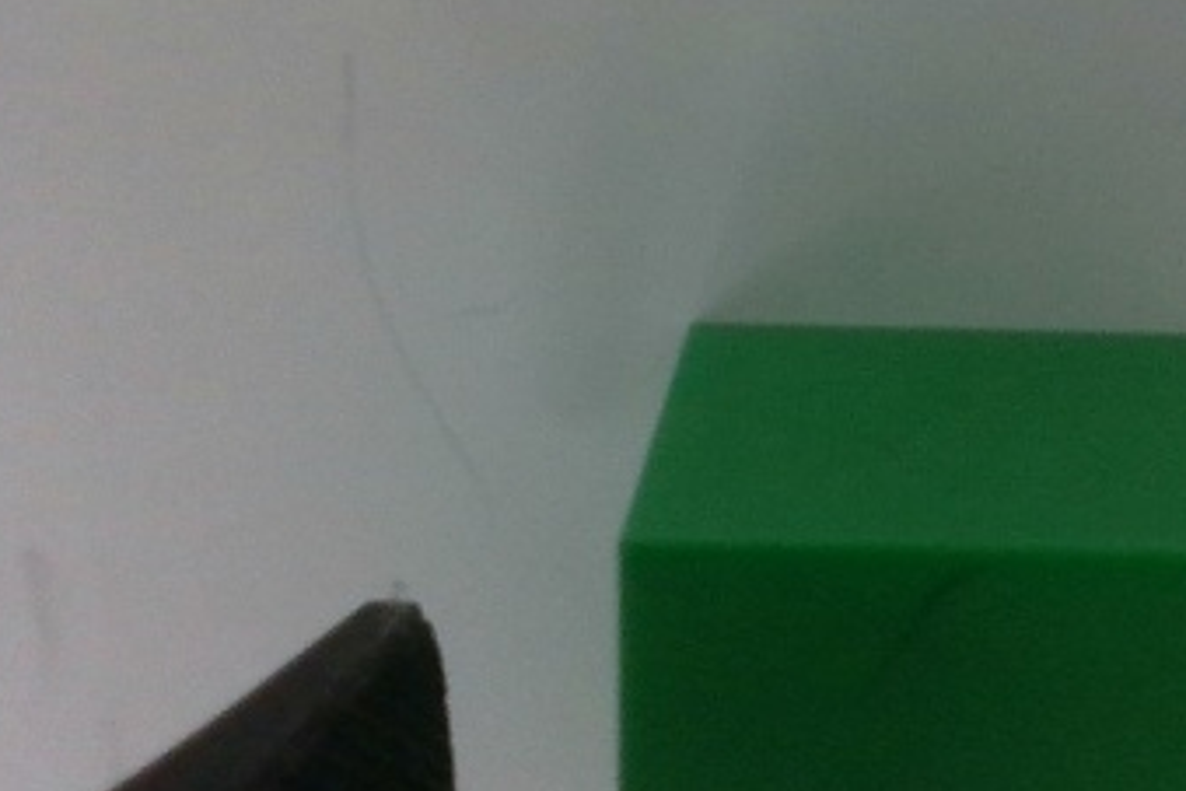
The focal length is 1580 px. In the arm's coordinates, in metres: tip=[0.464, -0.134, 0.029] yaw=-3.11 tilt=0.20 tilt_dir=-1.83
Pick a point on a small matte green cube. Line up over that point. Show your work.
Small matte green cube: at (1037, 631)
Going straight down, the gripper lands at: (917, 750)
Error right in the picture ≈ 0.006 m
Error up in the picture ≈ 0.018 m
Picture right, in the arm's axes = (cos(yaw), sin(yaw)) = (cos(-3.11), sin(-3.11)) = (-1.000, -0.032)
Picture up, in the arm's axes = (-sin(yaw), cos(yaw)) = (0.032, -1.000)
Move = error right × picture right + error up × picture up = 0.006 × (-1.000, -0.032) + 0.018 × (0.032, -1.000) = (-0.005, -0.018) m
Goal = tip + move = (0.464, -0.134) + (-0.005, -0.018) = (0.459, -0.152) m
Distance to move = √((-0.005)² + (-0.018)²) = 0.019 m
Lined up to begin with (within 0.02 m)? 0.019 < 0.02, so yes
